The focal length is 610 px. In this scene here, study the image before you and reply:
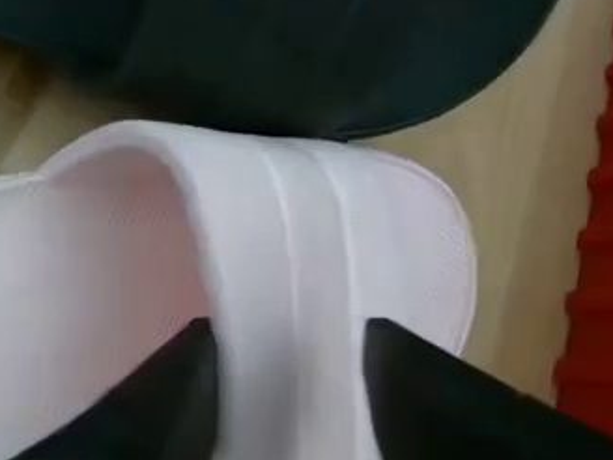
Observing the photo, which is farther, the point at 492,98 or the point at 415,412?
the point at 492,98

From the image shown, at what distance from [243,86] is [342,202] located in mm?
34

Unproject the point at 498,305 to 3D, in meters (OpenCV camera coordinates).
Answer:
(0.074, 0.030, 0.248)

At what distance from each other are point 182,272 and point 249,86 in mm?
48

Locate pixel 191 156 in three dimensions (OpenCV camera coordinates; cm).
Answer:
(-2.1, -1.3, 10.9)

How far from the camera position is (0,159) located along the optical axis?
0.142m

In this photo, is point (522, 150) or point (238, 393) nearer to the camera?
point (238, 393)

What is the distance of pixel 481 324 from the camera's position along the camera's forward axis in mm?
240

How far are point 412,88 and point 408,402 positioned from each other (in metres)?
0.101

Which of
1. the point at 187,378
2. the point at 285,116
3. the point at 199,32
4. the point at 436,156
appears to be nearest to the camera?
the point at 187,378

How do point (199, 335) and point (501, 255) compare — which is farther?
point (501, 255)

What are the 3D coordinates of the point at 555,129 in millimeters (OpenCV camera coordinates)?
(111, -45, 289)

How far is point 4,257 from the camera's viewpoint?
0.436 ft

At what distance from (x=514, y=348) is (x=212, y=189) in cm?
18.2

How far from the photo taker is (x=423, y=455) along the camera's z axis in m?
0.082

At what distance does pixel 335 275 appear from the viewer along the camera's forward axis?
12.5 cm

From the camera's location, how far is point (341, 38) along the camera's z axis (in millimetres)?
140

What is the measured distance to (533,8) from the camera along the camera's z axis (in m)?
0.170

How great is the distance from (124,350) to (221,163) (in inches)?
2.34

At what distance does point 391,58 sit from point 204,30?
0.168 feet

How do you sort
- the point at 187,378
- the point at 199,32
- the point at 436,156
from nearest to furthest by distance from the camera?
the point at 187,378, the point at 199,32, the point at 436,156

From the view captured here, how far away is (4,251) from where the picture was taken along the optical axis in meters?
0.133

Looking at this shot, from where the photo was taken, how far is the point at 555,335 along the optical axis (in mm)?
266
